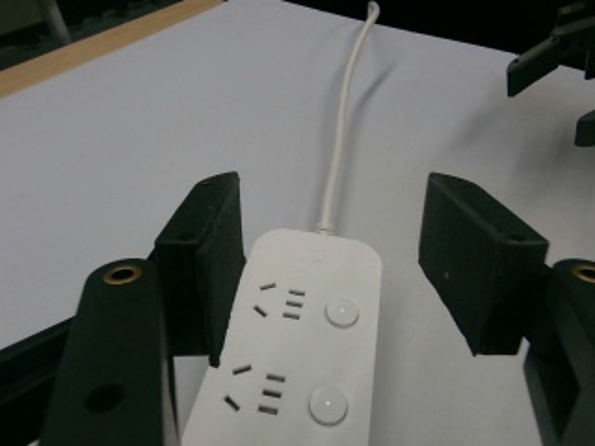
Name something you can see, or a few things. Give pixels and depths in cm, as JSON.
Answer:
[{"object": "strip", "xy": [302, 342], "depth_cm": 17.5}]

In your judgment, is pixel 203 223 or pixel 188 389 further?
pixel 188 389

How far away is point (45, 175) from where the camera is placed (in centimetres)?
30.1

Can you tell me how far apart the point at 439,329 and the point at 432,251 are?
0.128 metres

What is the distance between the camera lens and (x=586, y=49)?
26.8 cm

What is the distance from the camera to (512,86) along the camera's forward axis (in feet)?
0.913

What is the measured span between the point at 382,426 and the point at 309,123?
24.8cm

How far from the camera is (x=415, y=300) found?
0.742 feet

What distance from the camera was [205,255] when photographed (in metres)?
0.077

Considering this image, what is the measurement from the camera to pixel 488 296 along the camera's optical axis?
0.257 feet

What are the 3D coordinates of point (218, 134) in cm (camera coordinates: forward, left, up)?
(33.8, 6.5, 7.4)

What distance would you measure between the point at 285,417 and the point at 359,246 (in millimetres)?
93

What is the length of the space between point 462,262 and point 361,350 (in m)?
0.097

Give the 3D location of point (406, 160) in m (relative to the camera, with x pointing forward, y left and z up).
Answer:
(0.315, -0.086, 0.049)

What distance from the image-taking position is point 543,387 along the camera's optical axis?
70 mm

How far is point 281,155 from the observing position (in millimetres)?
319

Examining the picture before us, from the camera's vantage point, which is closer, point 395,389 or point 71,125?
point 395,389

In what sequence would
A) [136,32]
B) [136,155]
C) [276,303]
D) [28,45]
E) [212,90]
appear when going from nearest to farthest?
1. [276,303]
2. [136,155]
3. [212,90]
4. [136,32]
5. [28,45]
